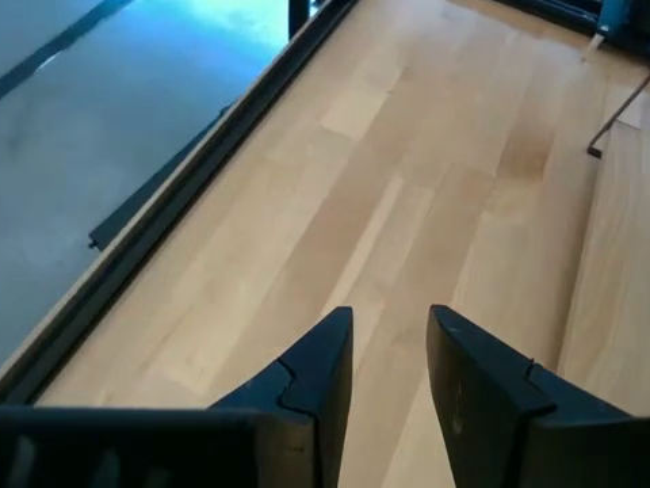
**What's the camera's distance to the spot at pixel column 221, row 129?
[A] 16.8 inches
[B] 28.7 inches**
A

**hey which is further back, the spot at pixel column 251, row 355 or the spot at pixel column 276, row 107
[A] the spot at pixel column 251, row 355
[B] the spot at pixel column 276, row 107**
B

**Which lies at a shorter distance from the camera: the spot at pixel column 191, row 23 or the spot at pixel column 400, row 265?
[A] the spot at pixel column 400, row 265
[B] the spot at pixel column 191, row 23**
A

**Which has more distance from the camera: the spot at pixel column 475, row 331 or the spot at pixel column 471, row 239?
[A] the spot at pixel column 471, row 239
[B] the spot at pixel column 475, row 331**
A

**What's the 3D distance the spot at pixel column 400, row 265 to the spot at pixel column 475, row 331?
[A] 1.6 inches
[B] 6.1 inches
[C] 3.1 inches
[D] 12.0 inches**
D

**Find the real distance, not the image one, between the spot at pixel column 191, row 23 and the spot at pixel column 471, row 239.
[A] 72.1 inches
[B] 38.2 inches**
A

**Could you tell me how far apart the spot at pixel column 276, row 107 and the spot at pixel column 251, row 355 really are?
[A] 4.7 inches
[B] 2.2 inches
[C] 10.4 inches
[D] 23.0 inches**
C

